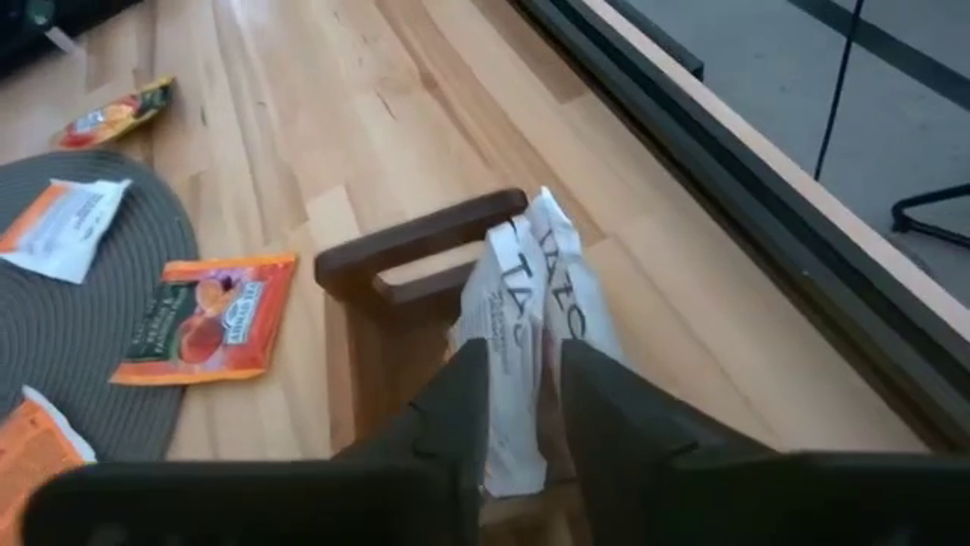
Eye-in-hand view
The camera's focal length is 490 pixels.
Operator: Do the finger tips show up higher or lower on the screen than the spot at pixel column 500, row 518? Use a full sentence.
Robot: The finger tips are higher in the picture.
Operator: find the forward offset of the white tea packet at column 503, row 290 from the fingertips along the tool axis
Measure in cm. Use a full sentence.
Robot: The gripper's remaining advance to be level with the white tea packet at column 503, row 290 is 1.8 cm.
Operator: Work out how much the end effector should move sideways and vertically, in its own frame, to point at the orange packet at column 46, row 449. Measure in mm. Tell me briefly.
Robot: Shift 204 mm to the left and 93 mm down.
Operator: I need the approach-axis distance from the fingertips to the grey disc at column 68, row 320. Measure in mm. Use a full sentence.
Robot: Only counting the approach direction, the grey disc at column 68, row 320 is forward of the fingertip plane by 137 mm.
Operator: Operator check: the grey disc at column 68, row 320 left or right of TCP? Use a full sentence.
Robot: The grey disc at column 68, row 320 is positioned to the gripper's left.
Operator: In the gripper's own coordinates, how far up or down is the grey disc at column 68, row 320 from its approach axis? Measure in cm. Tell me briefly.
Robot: Shift 5.7 cm down.
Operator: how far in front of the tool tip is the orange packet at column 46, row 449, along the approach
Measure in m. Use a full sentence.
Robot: Measured along the approach axis, the fingertips are short of the orange packet at column 46, row 449 by 0.079 m.
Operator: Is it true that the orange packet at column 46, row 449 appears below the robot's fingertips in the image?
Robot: Yes.
